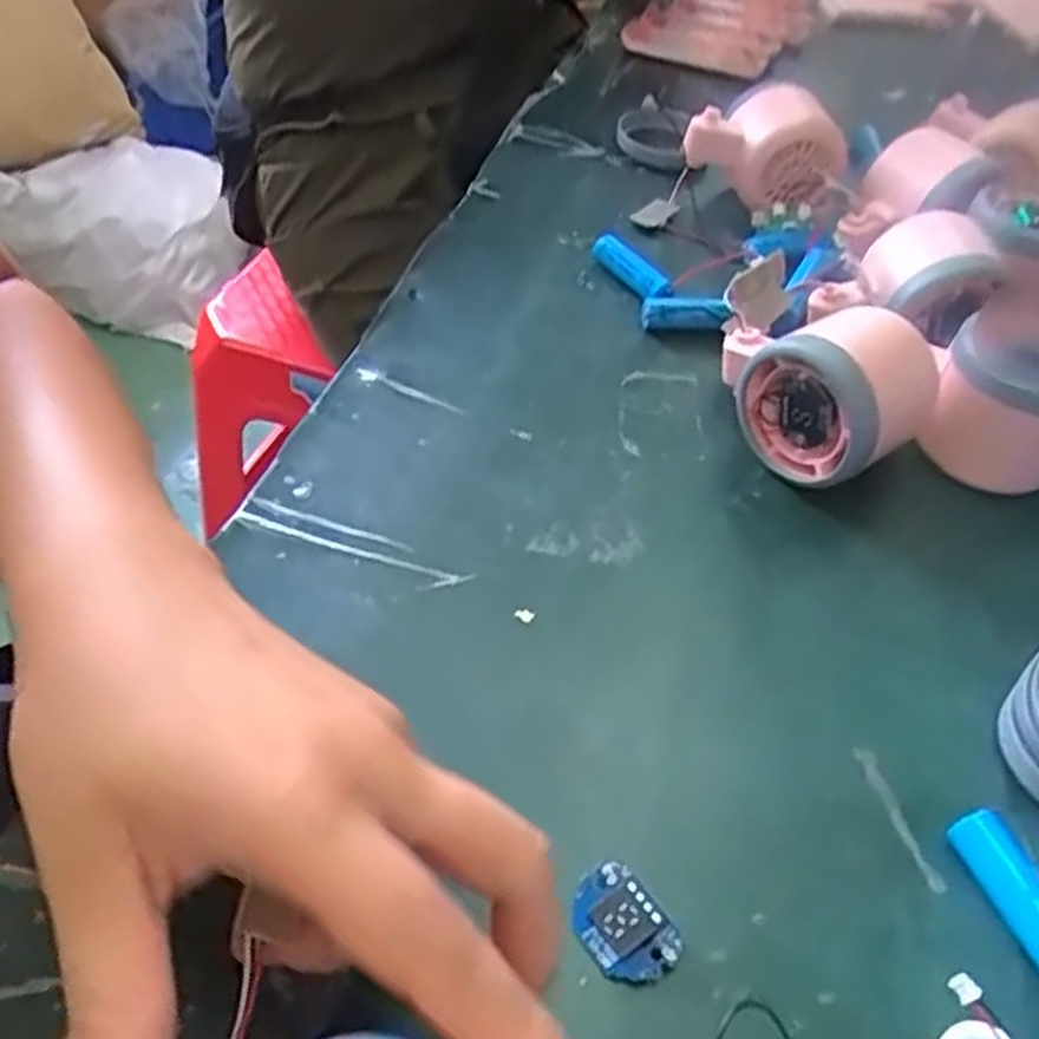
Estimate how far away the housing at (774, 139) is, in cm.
48.1
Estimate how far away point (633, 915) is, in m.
0.232
